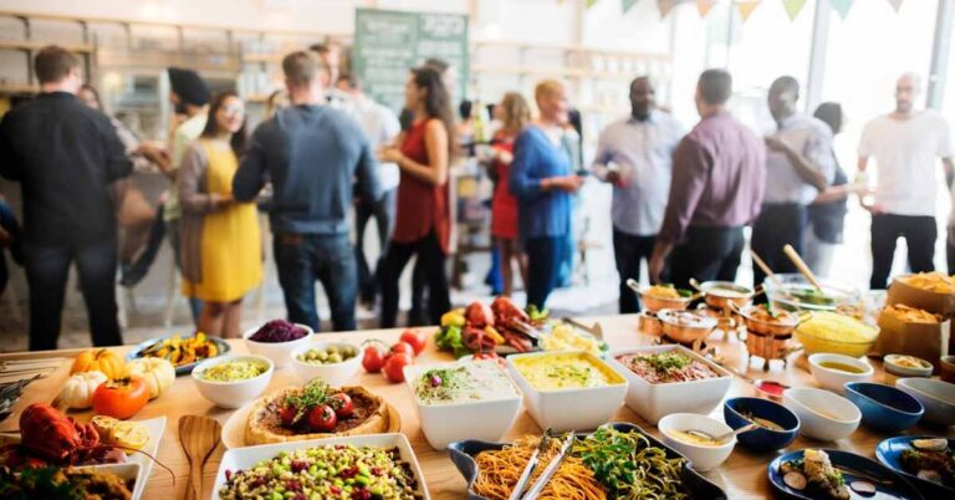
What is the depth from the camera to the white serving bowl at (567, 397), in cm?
131.1
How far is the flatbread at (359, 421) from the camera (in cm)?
125.7
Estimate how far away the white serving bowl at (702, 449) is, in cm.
120.8
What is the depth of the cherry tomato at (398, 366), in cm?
159.5
